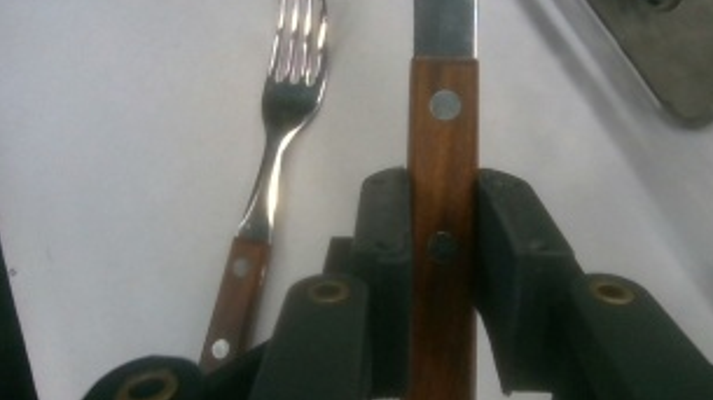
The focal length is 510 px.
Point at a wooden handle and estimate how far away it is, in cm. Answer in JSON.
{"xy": [234, 314], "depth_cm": 17.2}
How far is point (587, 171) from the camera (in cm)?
18.6
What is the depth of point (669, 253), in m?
0.17
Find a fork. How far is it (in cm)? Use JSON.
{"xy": [300, 54], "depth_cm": 20.9}
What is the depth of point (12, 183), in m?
0.20
